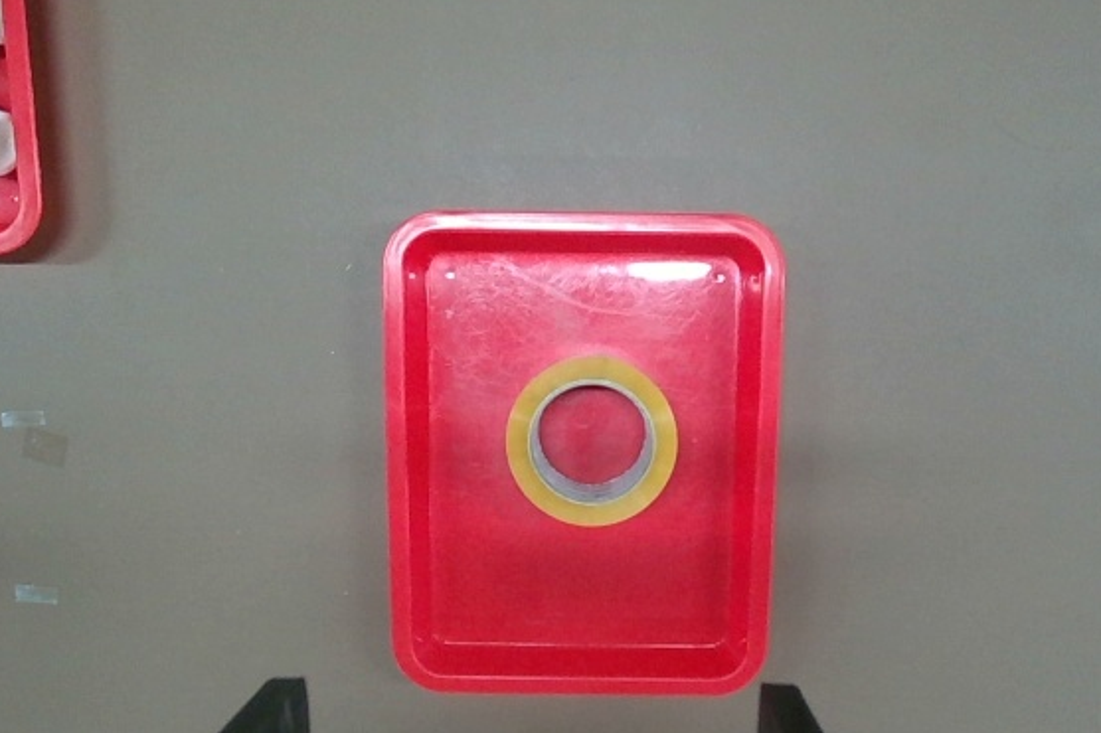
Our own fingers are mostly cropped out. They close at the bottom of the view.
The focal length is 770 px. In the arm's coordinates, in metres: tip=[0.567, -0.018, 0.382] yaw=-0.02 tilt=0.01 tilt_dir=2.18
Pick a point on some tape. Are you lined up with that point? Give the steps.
Tape: pixel (580, 504)
Spot straight below the gripper: (576, 451)
Gap right in the picture ≈ 0.003 m
Gap up in the picture ≈ -0.029 m
Picture right, in the arm's axes = (cos(yaw), sin(yaw)) = (cos(-0.02), sin(-0.02)) = (1.000, -0.020)
Picture up, in the arm's axes = (-sin(yaw), cos(yaw)) = (0.020, 1.000)
Move = gap right · picture right + gap up · picture up = 0.003 · (1.000, -0.020) + (-0.029) · (0.020, 1.000) = (0.002, -0.029) m
Target = tip + move = (0.567, -0.018) + (0.002, -0.029) = (0.569, -0.047) m
Length of the move = √(0.002² + (-0.029)²) = 0.029 m
Lined up (within 0.02 m)? 0.029 ≥ 0.02, so no
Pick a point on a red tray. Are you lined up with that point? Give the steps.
Red tray: pixel (580, 544)
Spot straight below the gripper: (576, 451)
Gap right in the picture ≈ 0.001 m
Gap up in the picture ≈ -0.069 m
Picture right, in the arm's axes = (cos(yaw), sin(yaw)) = (cos(-0.02), sin(-0.02)) = (1.000, -0.020)
Picture up, in the arm's axes = (-sin(yaw), cos(yaw)) = (0.020, 1.000)
Move = gap right · picture right + gap up · picture up = 0.001 · (1.000, -0.020) + (-0.069) · (0.020, 1.000) = (0.000, -0.069) m
Target = tip + move = (0.567, -0.018) + (0.000, -0.069) = (0.567, -0.087) m
Length of the move = √(0.000² + (-0.069)²) = 0.069 m
Lined up (within 0.02 m)? 0.069 ≥ 0.02, so no
